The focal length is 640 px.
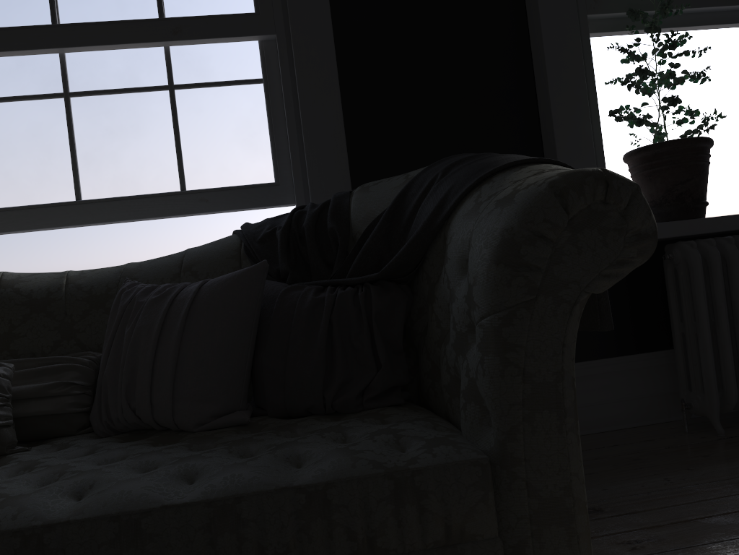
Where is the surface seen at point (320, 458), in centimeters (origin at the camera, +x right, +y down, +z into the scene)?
(-10, 33, 126)

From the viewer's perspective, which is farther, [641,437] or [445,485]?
[641,437]

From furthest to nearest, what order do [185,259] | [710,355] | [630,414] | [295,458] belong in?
1. [630,414]
2. [710,355]
3. [185,259]
4. [295,458]

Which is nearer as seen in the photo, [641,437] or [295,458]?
[295,458]

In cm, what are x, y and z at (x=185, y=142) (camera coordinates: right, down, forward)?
(-79, -63, 274)

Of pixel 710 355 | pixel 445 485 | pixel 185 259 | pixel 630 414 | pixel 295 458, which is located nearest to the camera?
pixel 445 485

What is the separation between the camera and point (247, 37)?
273 centimetres

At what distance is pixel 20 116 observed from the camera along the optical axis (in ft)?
8.72

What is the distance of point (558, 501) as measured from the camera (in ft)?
3.95

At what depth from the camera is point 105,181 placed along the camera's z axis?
270cm

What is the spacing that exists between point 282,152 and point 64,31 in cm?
100

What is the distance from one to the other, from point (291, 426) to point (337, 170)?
142 cm

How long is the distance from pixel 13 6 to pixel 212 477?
7.74ft

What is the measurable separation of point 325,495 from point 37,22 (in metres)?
2.44

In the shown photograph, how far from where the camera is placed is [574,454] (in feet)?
3.98

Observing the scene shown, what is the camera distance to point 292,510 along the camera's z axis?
3.80ft

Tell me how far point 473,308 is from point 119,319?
1076 mm

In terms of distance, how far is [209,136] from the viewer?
9.05 ft

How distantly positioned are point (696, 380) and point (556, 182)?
194 cm

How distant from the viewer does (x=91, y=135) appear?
2.69 metres

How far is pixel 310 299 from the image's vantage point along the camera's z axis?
1.79m

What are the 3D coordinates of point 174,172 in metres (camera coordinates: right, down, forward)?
(-0.83, -0.50, 2.73)

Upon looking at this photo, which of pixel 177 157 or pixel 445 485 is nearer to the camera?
pixel 445 485
